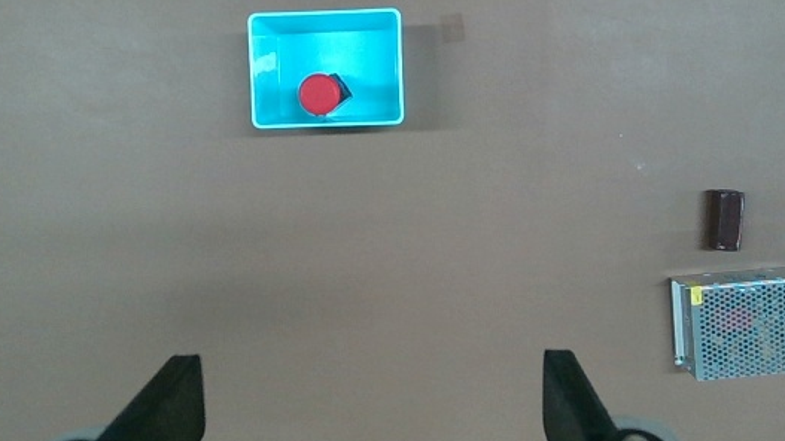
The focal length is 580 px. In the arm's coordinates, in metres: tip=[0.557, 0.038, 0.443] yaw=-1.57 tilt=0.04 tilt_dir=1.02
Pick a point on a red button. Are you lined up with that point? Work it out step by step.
Red button: at (321, 93)
Spot straight below the gripper: (420, 179)
Error right in the image ≈ -0.087 m
Error up in the image ≈ 0.091 m
Image right, in the arm's axes = (cos(yaw), sin(yaw)) = (cos(-1.57), sin(-1.57)) = (0.001, -1.000)
Image up, in the arm's axes = (-sin(yaw), cos(yaw)) = (1.000, 0.001)
Move = error right * image right + error up * image up = -0.087 * (0.001, -1.000) + 0.091 * (1.000, 0.001) = (0.091, 0.087) m
Target = tip + move = (0.557, 0.038) + (0.091, 0.087) = (0.648, 0.125) m
Distance to move = sqrt(0.091^2 + 0.087^2) = 0.126 m
Lined up (within 0.02 m)? 0.126 >= 0.02, so no
